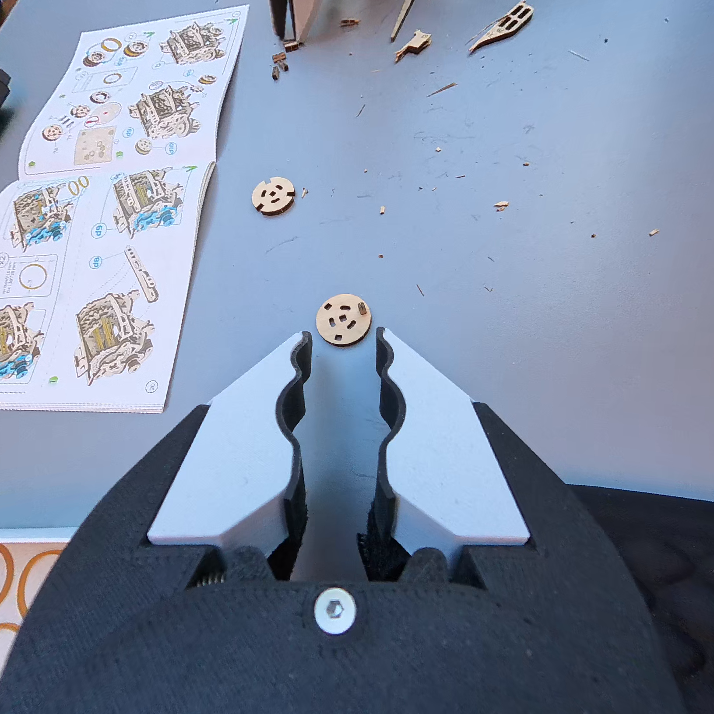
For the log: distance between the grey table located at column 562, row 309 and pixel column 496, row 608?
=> 0.138 meters.
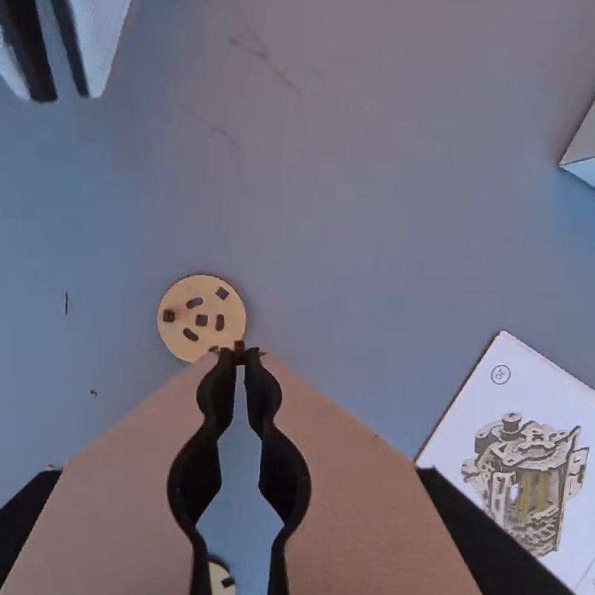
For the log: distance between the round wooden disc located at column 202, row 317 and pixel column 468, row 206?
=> 0.087 meters.
